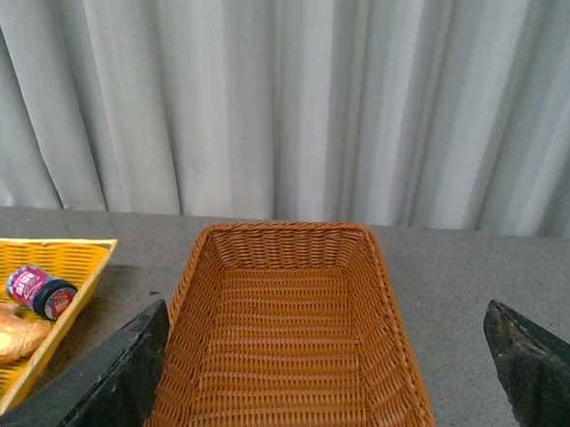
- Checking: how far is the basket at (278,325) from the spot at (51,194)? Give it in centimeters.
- approx. 52.2 cm
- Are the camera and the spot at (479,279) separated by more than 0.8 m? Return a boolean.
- false
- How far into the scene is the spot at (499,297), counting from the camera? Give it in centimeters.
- approx. 51.1 cm
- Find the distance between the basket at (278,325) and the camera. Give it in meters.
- approx. 0.451 m
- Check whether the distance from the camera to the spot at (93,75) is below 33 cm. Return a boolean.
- false
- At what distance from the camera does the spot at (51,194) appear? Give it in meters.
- approx. 0.706 m
